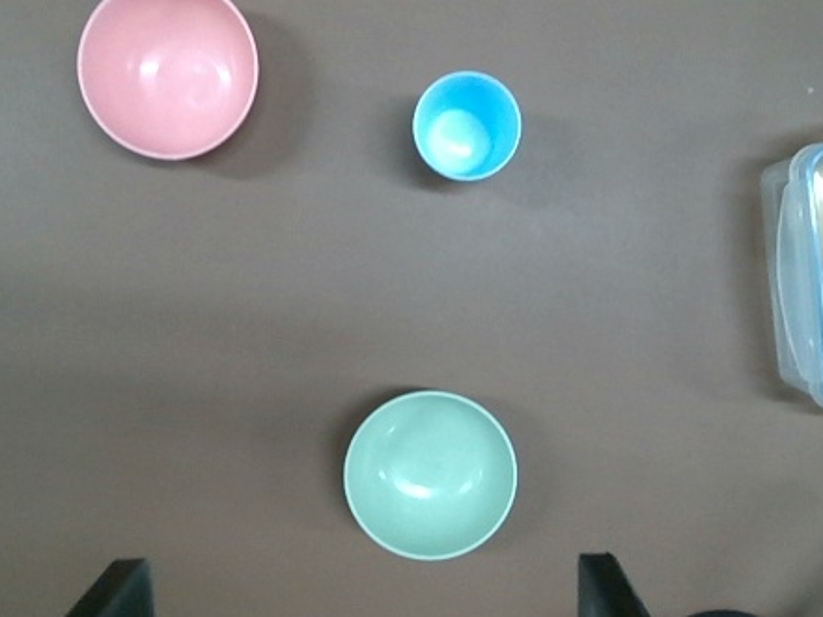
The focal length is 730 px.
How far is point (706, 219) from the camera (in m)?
0.599
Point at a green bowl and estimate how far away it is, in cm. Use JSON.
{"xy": [430, 465], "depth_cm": 60.7}
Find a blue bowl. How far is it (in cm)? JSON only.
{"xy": [467, 125], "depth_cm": 58.5}
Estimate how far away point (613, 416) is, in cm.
61.2
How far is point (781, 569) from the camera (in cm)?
62.4
